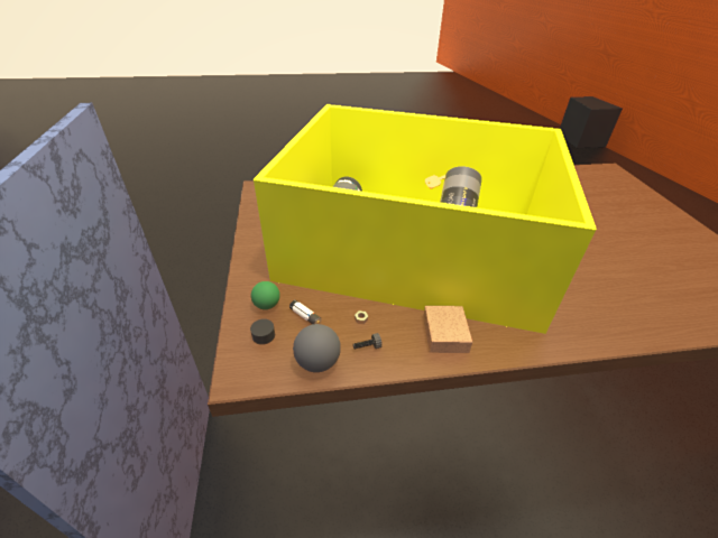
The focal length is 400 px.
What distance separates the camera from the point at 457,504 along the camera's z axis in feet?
3.71

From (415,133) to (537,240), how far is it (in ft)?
1.12

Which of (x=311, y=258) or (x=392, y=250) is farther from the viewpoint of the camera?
(x=311, y=258)

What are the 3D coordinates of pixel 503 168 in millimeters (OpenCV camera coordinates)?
(255, -178, 709)

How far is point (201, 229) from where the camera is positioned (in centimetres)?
214.3

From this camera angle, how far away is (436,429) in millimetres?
1300

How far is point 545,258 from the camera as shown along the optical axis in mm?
468

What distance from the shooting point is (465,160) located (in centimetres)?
71.7

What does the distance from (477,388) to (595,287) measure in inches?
35.51

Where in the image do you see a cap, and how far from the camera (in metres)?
[263,332], 0.510 metres

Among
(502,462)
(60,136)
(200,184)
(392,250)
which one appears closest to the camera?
(392,250)

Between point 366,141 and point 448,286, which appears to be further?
point 366,141

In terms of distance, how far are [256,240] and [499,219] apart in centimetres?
41.2

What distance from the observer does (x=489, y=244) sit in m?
0.48

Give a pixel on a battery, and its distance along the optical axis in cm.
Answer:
[304,313], 54.3 cm

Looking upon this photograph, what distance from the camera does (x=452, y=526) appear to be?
108.9 cm

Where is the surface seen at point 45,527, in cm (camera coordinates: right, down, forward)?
(-83.6, 68.9, 106.8)

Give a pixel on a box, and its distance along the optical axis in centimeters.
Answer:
[447,330], 51.2 centimeters

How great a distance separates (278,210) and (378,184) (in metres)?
0.32

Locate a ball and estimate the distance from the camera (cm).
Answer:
(316, 348), 45.1 cm

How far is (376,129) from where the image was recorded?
2.368 feet
